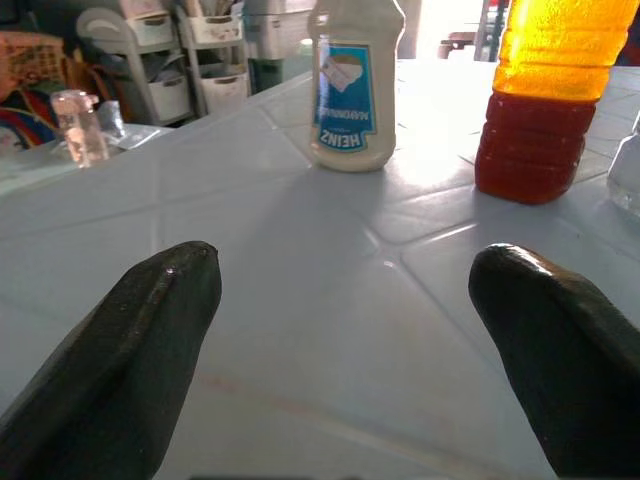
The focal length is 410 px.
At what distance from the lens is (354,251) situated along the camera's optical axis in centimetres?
20.7

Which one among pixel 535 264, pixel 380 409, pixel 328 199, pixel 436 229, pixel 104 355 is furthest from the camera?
pixel 328 199

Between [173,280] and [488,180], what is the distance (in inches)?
8.99

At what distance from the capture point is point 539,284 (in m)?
0.075

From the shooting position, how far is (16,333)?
0.513 ft

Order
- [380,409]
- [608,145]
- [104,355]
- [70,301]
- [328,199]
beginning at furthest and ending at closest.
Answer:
[608,145]
[328,199]
[70,301]
[380,409]
[104,355]

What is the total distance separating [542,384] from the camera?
74mm

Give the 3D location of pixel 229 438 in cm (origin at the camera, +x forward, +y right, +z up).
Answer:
(12.1, -2.8, -5.9)

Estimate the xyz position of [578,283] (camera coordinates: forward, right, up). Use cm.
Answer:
(7.2, 4.5, -0.8)

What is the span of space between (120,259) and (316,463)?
0.461ft

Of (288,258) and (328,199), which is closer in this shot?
(288,258)

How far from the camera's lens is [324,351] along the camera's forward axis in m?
0.150

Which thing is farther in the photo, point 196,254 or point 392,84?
point 392,84

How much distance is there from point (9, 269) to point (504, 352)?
0.217 metres

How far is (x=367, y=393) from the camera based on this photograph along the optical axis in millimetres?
135

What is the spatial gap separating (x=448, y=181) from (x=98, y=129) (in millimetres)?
943

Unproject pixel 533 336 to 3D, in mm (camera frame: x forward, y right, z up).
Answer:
(77, 40, -18)

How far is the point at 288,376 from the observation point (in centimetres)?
14.0

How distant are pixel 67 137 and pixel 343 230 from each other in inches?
38.01

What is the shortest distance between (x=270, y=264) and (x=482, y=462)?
12.0cm

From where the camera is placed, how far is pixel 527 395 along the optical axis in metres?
0.079

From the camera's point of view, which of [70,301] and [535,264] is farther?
[70,301]

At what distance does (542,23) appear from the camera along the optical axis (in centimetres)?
20.8
